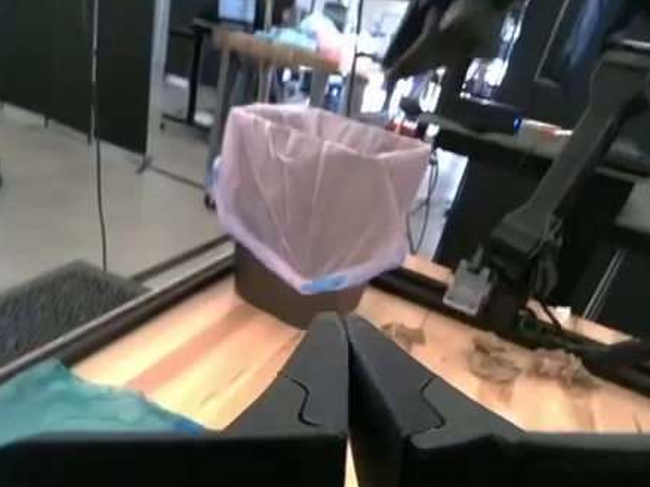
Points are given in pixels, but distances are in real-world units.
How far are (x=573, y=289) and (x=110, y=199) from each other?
266.1 centimetres

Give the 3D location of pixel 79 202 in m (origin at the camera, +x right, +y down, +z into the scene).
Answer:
(-1.444, -0.243, 2.752)

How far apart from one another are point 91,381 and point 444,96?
0.934m

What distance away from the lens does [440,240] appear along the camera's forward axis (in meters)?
2.739

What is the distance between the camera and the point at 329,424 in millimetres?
60

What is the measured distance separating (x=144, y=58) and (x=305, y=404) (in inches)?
149.24

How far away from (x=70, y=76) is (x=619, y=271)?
3849 mm

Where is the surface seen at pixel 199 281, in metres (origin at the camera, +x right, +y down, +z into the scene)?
(-0.171, 0.052, 0.641)

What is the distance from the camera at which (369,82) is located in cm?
323.9

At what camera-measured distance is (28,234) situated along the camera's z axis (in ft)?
7.422

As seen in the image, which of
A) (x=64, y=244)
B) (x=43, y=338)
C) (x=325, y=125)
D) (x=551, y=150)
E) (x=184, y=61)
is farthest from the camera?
(x=184, y=61)

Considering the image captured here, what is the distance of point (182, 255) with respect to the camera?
2441 mm

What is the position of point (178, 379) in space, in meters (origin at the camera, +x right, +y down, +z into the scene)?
(-0.148, 0.138, 0.474)

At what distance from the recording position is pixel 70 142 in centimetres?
372.7

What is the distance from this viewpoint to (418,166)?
53.4 centimetres

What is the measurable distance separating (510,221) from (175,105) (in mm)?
4666

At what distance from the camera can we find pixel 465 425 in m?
0.060

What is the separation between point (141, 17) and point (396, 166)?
11.086ft

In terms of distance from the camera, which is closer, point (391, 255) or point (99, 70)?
point (391, 255)

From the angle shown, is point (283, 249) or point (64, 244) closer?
point (283, 249)

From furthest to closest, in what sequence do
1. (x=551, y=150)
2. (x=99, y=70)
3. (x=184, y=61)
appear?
(x=184, y=61), (x=99, y=70), (x=551, y=150)

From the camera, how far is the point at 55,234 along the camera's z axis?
232.6cm

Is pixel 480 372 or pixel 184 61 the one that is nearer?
pixel 480 372
